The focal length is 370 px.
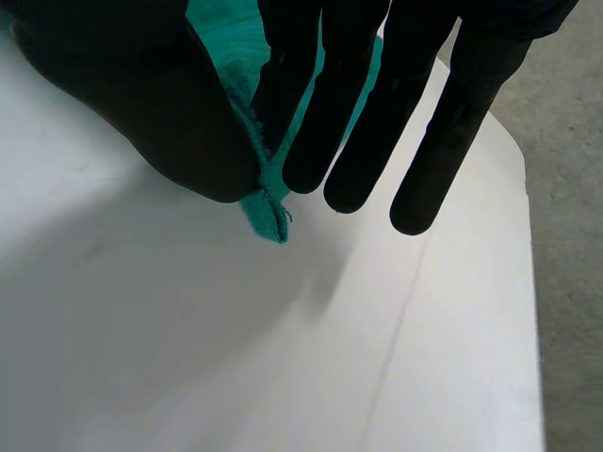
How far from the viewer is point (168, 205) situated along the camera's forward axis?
16.3cm

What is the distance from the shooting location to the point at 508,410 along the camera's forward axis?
22.8 cm

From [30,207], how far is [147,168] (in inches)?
1.92

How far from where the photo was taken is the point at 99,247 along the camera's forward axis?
13.7 cm

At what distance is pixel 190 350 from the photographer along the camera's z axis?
0.138 meters

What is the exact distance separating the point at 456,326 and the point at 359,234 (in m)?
0.089

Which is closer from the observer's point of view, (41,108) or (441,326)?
(41,108)

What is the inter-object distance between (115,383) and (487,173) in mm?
424

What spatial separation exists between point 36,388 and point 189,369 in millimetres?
46

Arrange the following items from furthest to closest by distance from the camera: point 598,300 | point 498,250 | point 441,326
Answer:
point 598,300, point 498,250, point 441,326

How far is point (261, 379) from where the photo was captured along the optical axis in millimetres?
148

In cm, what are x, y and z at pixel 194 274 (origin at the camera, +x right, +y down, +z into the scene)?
(-4.3, 2.1, 15.4)

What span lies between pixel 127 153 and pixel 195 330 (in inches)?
3.28

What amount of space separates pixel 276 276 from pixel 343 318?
0.042 metres

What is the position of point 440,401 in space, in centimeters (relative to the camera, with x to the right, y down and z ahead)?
(7.6, 9.6, 19.8)

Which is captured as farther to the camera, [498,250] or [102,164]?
[498,250]

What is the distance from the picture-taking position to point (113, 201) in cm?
14.9

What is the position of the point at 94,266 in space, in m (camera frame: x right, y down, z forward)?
(-0.074, 0.016, 0.133)

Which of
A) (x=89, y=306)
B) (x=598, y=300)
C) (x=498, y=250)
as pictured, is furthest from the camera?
(x=598, y=300)

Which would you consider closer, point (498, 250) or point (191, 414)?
point (191, 414)

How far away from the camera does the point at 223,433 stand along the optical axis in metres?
0.130

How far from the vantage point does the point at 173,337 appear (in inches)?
5.39

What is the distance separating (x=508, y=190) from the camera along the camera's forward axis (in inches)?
17.06
